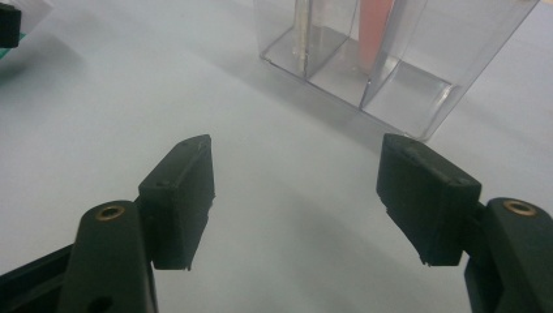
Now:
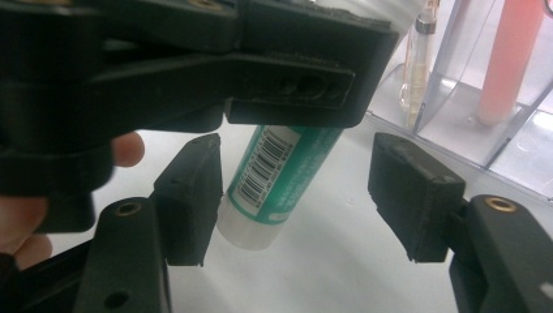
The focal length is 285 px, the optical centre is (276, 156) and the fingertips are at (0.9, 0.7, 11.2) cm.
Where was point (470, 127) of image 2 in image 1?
[352, 75]
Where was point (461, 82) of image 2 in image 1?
[350, 38]
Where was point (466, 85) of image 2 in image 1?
[354, 41]
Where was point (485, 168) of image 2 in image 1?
[360, 110]
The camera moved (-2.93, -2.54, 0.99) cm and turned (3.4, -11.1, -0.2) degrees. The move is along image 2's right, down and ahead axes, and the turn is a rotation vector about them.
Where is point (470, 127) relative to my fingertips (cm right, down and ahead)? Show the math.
Same point in image 1: (352, 75)
Lens distortion: small
Without the rotation = (352, 75) rotated by (-3.4, 11.1, 0.2) degrees = (414, 88)
Shift in x = 414 - 470 = -56 px
Pixels from centre = 414 - 276 = 138 px
Depth = (focal length * move right - pixels from centre * move ahead) / shift = (285 * (-2.93) - 138 * 0.99) / (-56) = (-835.05 - 136.62) / (-56) = -971.67 / (-56) = 17.4 cm
Right of the camera ≈ 12.0 cm
Down from the camera ≈ -1.8 cm
From the fingertips = (right, down, depth) - fingertips = (12.0, -1.8, 17.4) - (0.9, 0.7, 11.2) = (11.1, -2.5, 6.2) cm
Between the fingers? no
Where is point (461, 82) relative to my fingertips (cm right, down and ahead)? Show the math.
Same point in image 1: (350, 38)
Lens distortion: small
Without the rotation = (350, 38) rotated by (-3.4, 11.1, 0.2) degrees = (411, 50)
Shift in x = 411 - 461 = -50 px
Pixels from centre = 411 - 276 = 135 px
Depth = (focal length * move right - pixels from centre * move ahead) / shift = (285 * (-2.93) - 135 * 0.99) / (-50) = (-835.05 - 133.65) / (-50) = -968.7 / (-50) = 19.4 cm
Right of the camera = (x - centre x) * depth / focal length = (461 - 276) * 19.4 / 285 = 12.6 cm
Down from the camera = (y - centre y) * depth / focal length = (82 - 156) * 19.4 / 285 = -5.0 cm
From the fingertips = (right, down, depth) - fingertips = (12.6, -5.0, 19.4) - (0.9, 0.7, 11.2) = (11.7, -5.7, 8.2) cm
Between the fingers? no
